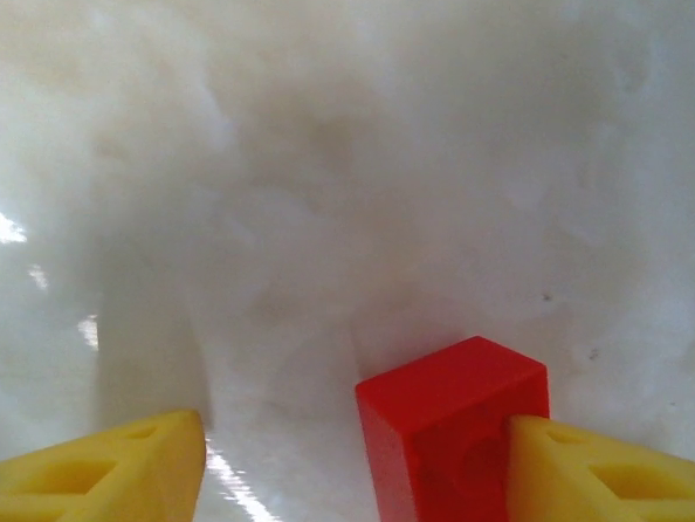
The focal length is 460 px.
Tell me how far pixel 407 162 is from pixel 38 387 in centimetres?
8.8

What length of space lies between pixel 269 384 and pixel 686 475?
7.5 centimetres

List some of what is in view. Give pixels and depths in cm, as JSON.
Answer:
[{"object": "small red brick", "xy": [448, 433], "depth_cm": 8.3}]

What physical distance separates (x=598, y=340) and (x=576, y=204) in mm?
35

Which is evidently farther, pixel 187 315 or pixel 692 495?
pixel 187 315

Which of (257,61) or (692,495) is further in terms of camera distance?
(257,61)

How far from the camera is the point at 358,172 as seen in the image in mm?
93

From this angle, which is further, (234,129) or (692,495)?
(234,129)

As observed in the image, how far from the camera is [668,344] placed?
116 mm

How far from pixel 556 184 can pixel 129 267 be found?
3.60 inches

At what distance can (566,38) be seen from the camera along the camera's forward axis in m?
0.095

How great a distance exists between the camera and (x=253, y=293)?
3.74 inches

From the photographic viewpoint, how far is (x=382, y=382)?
97 mm

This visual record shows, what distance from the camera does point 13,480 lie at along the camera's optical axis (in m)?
0.063

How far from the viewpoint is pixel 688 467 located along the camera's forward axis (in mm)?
68

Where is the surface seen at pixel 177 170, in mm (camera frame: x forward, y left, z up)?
(87, 32, 17)

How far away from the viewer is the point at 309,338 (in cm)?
9.9

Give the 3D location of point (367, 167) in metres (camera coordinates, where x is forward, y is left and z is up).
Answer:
(0.094, -0.004, 0.019)
